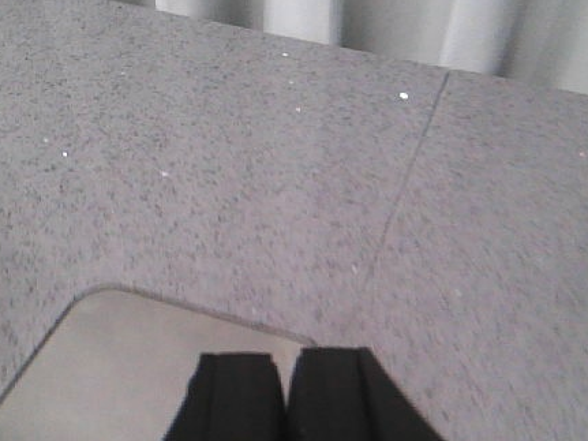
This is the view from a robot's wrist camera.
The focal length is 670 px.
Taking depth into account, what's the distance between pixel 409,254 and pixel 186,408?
About 33.1 cm.

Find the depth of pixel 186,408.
About 9.2 cm.

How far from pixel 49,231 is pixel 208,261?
About 10.4 cm.

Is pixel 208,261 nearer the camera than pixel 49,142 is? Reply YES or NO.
YES.

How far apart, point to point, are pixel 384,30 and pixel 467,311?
About 29.2 cm.

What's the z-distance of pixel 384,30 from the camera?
About 58.0 cm.

